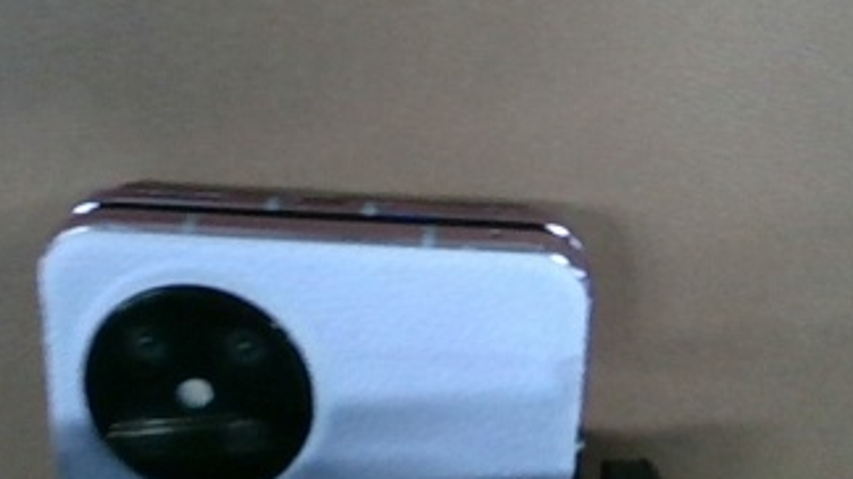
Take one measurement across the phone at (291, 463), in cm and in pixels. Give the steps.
Physical size: about 7.0 cm
Edges: (55, 456), (571, 473)
Size in pixels = sqrt((571 - 55)^2 + (473 - 456)^2) = 516 px
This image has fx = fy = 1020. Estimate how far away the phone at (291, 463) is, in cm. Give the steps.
Distance from the camera = focal length * physical size / size in pixels = 1020 * 7.0 / 516 = 13.8 cm
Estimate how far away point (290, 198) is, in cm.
14.1
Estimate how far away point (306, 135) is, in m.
0.142
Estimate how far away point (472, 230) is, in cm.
13.4
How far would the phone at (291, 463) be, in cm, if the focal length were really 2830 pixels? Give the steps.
Distance from the camera = focal length * physical size / size in pixels = 2830 * 7.0 / 516 = 38.4 cm
